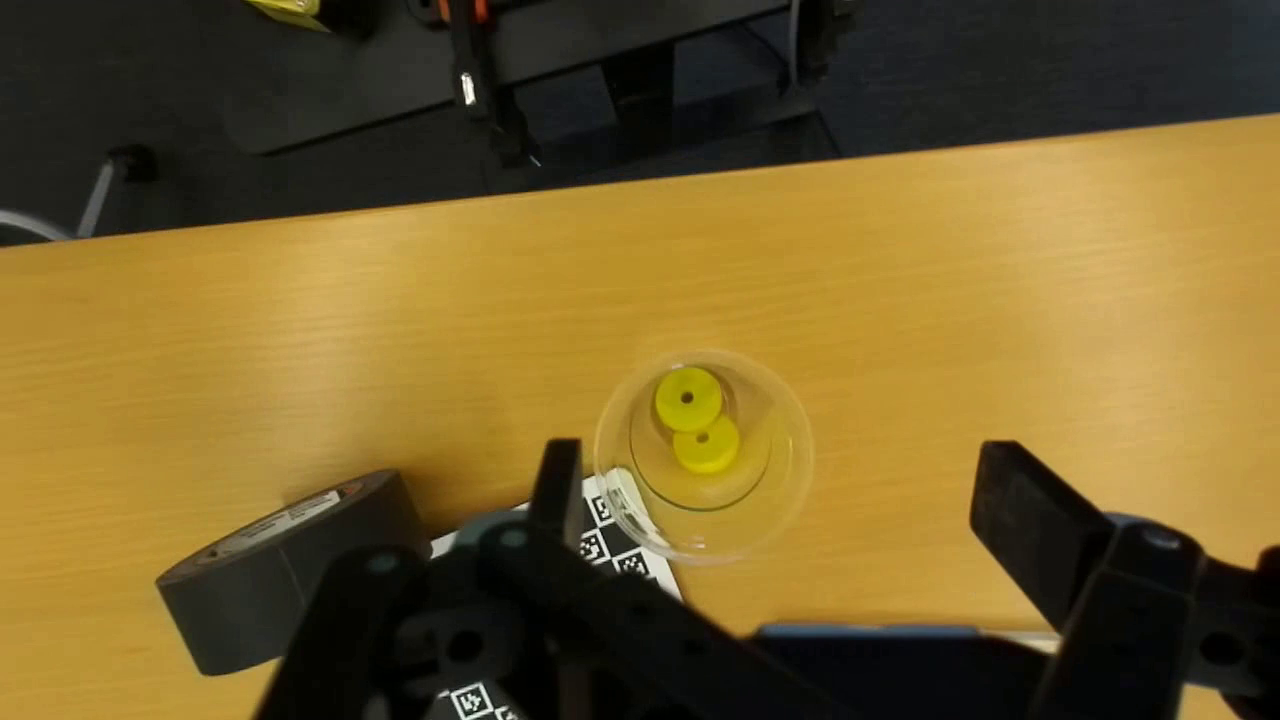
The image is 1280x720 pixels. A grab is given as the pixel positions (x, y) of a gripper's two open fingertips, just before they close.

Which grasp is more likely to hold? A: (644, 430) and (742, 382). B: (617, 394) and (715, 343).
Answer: A

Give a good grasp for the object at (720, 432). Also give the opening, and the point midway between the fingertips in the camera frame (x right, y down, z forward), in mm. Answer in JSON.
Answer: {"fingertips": [[650, 361], [743, 476]], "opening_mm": 86, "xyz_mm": [31, 32, 422]}

